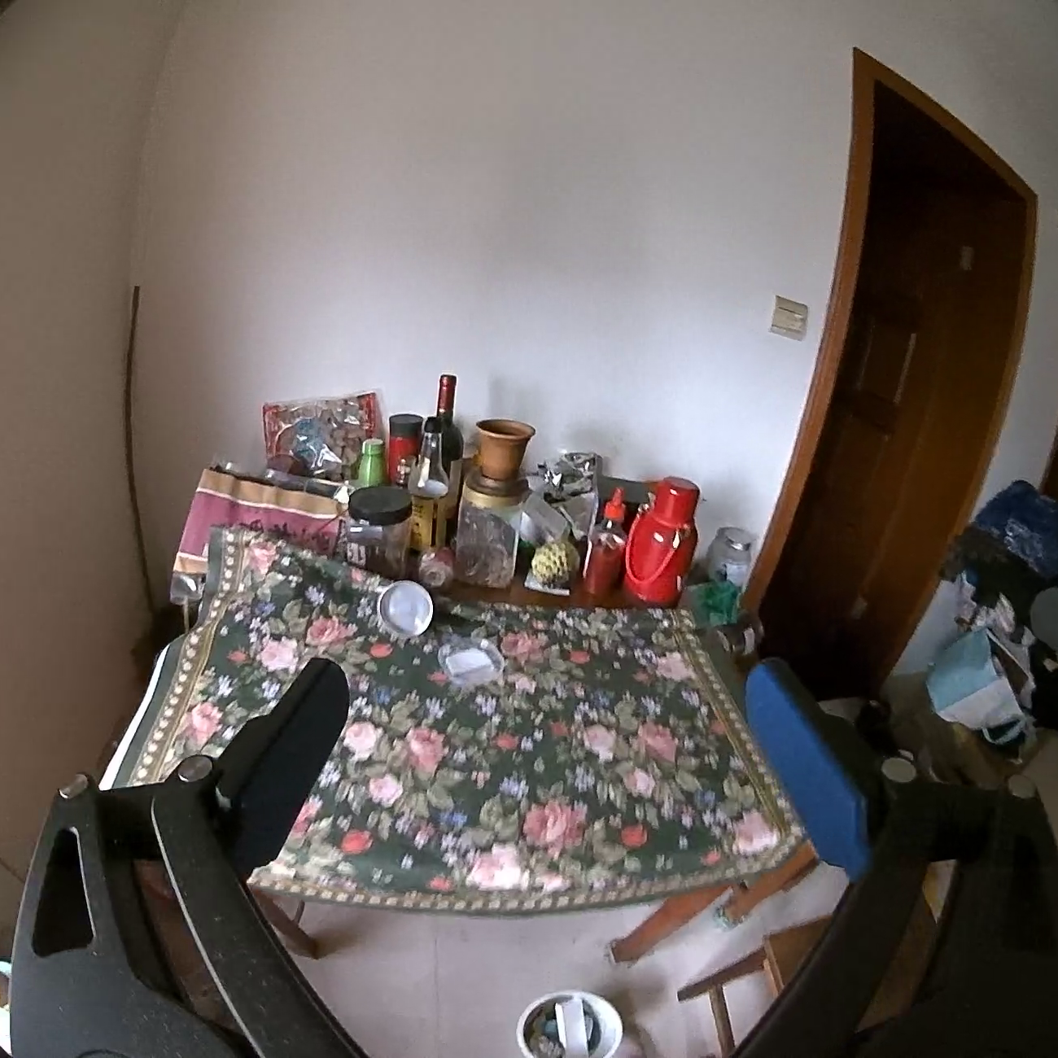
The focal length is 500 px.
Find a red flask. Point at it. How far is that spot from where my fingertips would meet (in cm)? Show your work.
Where the fingertips would meet: pixel (546, 655), depth ≈ 13.1 cm
Red flask: pixel (661, 541), depth ≈ 72.1 cm
Ahead = object depth - fingertip depth = 72.1 - 13.1 = 59.0 cm
Right of the fingertips ≈ 16.7 cm
Down from the fingertips ≈ -1.0 cm
Distance = √(ahead² + right² + down²) = √(59.0² + 16.7² + (-1.0)²) = 61.3 cm
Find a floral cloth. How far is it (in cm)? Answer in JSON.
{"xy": [607, 773], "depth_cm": 47.7}
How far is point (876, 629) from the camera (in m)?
1.604
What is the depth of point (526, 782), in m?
0.456
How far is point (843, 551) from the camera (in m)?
1.773
